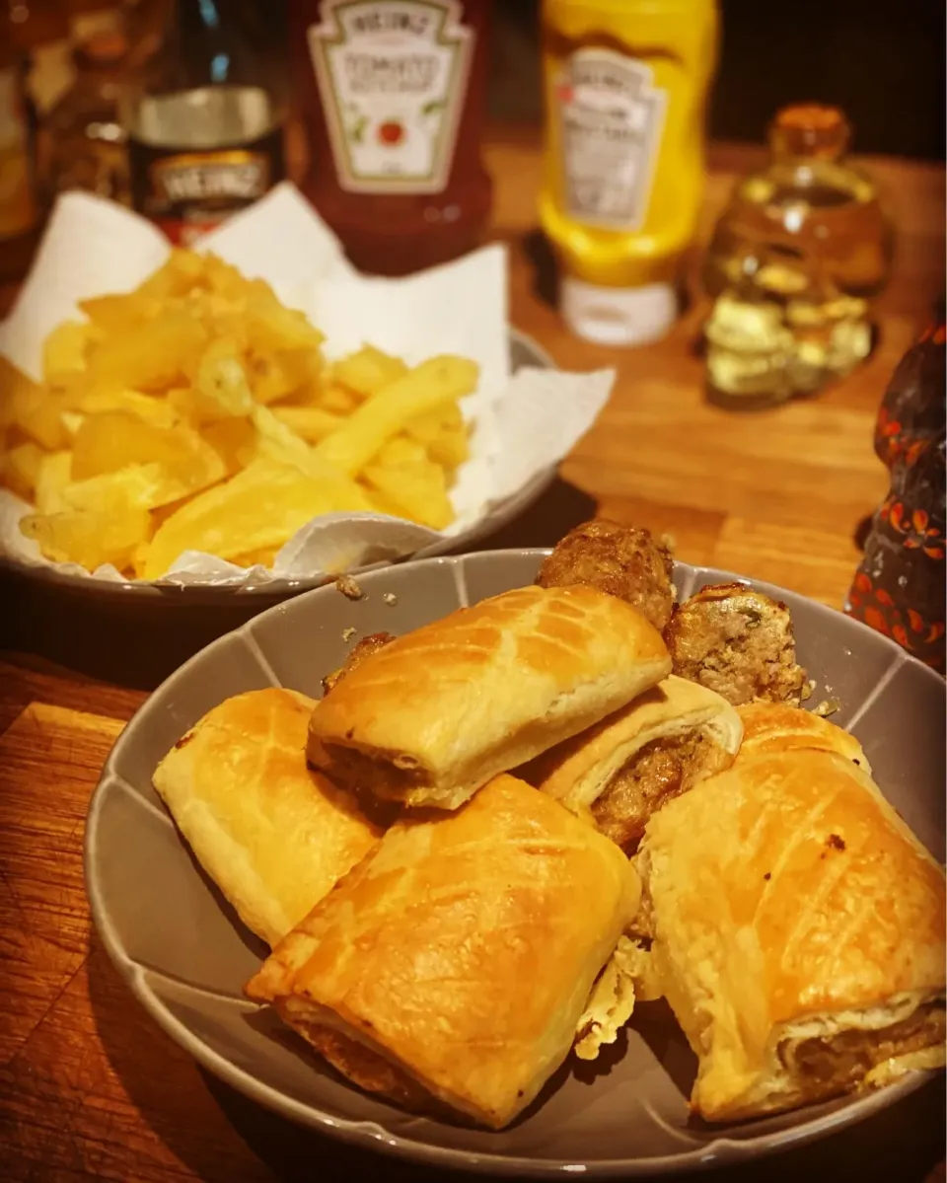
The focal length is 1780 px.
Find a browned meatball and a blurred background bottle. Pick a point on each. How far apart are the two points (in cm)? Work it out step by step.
Browned meatball: pixel (615, 566), depth ≈ 53.0 cm
Blurred background bottle: pixel (910, 510), depth ≈ 58.5 cm
Difference across the image ≈ 10.3 cm
Depth difference = 58.5 - 53.0 = 5.5 cm
Straight-line distance = √(difference across the image² + depth difference²) = √(10.3² + 5.5²) = 11.7 cm
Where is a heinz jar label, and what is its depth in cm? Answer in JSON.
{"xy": [609, 136], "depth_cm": 77.8}
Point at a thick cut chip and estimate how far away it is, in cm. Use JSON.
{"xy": [244, 516], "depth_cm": 60.3}
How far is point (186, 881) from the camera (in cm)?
48.8
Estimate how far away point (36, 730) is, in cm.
58.1
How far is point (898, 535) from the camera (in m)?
0.590
